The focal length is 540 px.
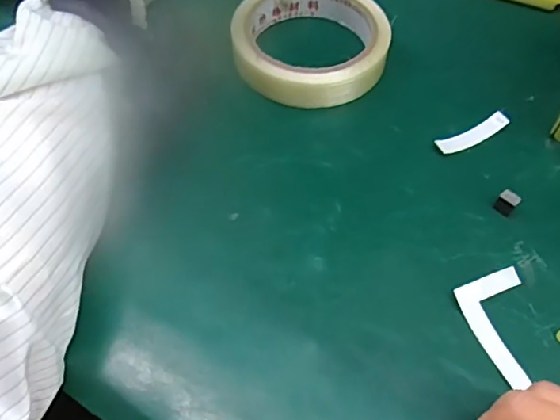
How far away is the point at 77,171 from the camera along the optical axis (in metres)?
0.24

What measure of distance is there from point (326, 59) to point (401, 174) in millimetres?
113

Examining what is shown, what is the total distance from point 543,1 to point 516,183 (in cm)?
16.8

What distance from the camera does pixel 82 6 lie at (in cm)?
28.0

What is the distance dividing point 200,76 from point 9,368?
0.20m

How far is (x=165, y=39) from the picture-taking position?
13.62 inches

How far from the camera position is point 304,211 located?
0.29m

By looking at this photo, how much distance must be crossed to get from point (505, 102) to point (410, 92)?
58 millimetres

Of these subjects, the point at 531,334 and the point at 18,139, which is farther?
the point at 531,334

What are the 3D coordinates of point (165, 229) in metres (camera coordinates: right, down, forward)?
(-0.058, 0.010, 0.274)

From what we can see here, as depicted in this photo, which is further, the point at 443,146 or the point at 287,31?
the point at 287,31

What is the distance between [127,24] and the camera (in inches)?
11.98

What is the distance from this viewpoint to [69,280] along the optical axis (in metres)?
0.23

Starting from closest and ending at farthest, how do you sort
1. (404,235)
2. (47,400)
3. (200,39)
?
(47,400)
(404,235)
(200,39)

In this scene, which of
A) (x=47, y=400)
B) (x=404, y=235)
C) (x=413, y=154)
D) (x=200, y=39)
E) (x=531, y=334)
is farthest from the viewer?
(x=200, y=39)

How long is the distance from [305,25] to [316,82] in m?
0.07

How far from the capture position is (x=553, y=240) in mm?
284

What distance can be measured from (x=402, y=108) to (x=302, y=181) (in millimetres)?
87

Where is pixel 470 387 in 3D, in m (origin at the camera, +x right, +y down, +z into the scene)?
(0.085, 0.079, 0.236)

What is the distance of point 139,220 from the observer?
27.1cm

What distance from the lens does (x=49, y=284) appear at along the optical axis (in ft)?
0.70

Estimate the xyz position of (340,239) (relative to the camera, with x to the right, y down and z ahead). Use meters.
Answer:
(0.032, 0.016, 0.283)

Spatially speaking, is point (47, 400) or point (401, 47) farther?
point (401, 47)
